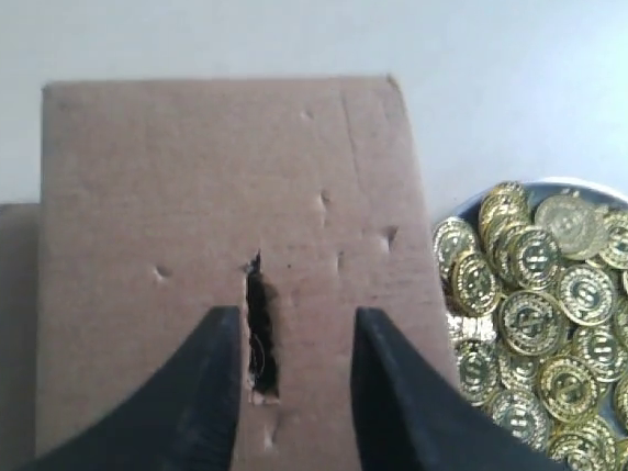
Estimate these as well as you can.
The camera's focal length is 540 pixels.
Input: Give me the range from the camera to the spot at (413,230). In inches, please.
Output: 7.8
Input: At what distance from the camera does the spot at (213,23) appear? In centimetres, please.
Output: 32.8
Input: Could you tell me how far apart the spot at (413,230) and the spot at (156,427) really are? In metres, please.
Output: 0.141
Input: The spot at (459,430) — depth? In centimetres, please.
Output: 7.5
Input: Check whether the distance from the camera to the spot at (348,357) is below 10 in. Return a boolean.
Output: true
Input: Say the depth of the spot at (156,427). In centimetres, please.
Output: 7.2
